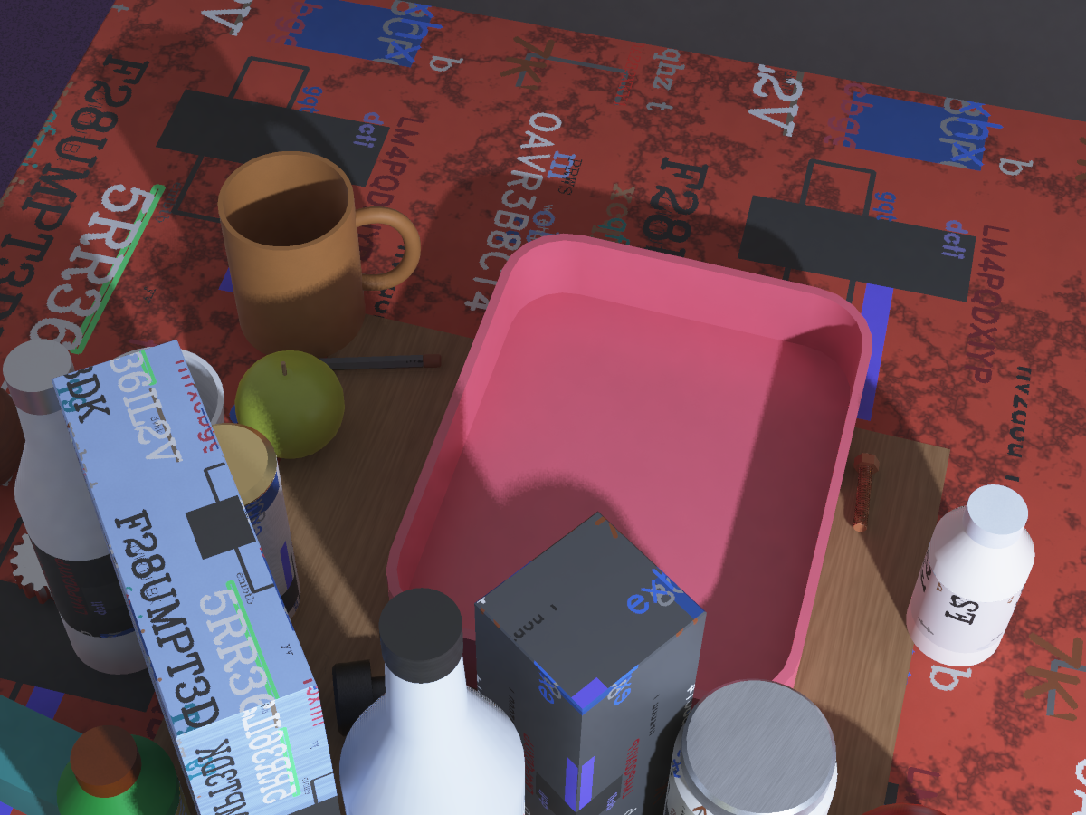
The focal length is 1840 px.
In camera coordinates, the point at (30, 190) has a depth of 47.0 inches.
The camera depth at the mug @ (312, 274) is 41.4 inches.
The camera sees the point at (343, 48) at a depth of 50.3 inches.
Measured from the camera, the closer of the point at (426, 256) and the bottle @ (971, 578) is the bottle @ (971, 578).
The camera is separated from the point at (230, 340) by 44.1 inches.
In this image, the depth of the bin @ (647, 440) is roughly 42.4 inches.
Looking at the point at (640, 3) and the point at (652, 518), the one further back is the point at (640, 3).
The point at (2, 453) is at a depth of 40.0 inches.
